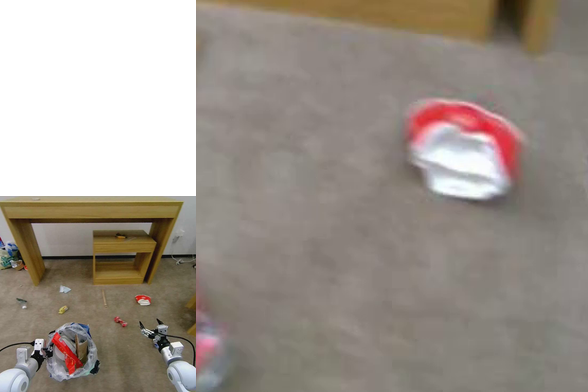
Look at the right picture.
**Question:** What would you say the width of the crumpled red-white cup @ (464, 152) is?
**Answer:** 0.145 m.

